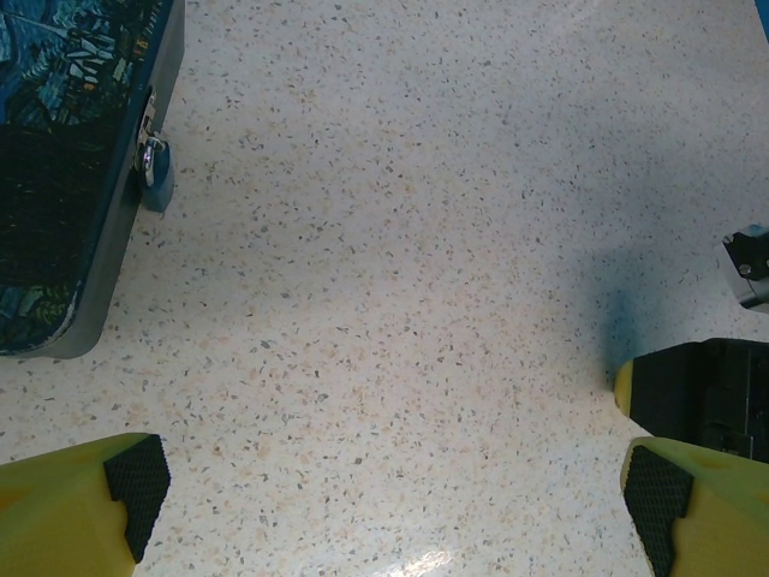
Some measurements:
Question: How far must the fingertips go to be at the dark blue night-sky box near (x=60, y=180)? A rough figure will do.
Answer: 127 millimetres

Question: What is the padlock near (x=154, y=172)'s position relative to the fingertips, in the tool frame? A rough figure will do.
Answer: left by 99 millimetres, up by 28 millimetres, forward by 124 millimetres

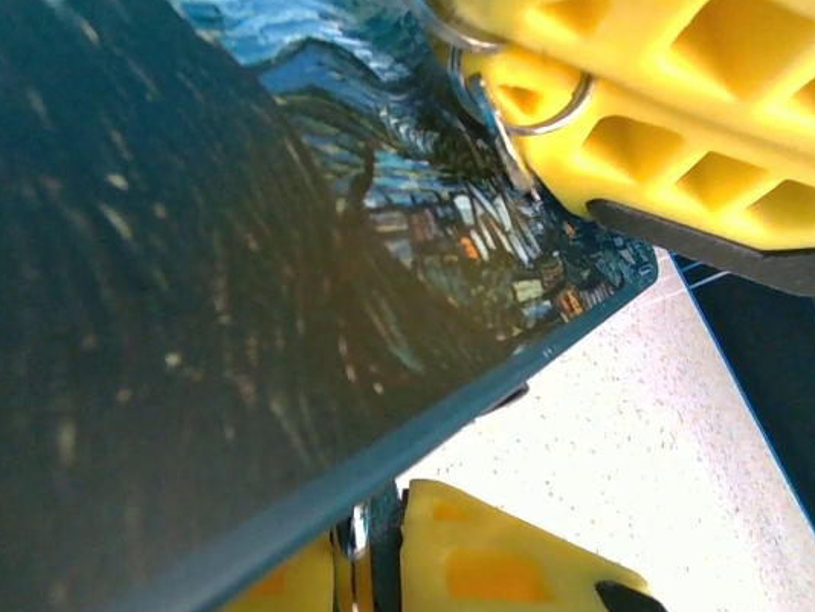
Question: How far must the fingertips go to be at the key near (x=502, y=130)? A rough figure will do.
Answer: 61 millimetres

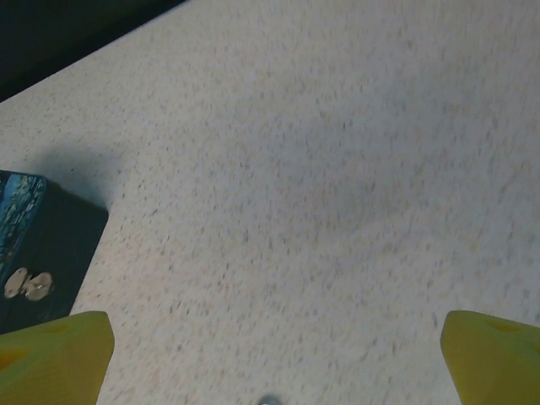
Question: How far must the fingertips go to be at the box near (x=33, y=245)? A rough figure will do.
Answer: 259 millimetres

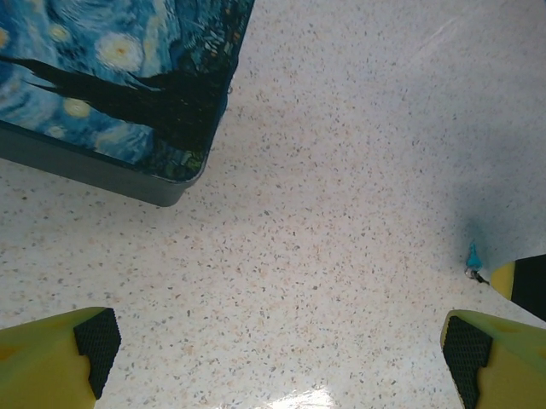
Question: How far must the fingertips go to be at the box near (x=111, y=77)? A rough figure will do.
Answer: 155 millimetres

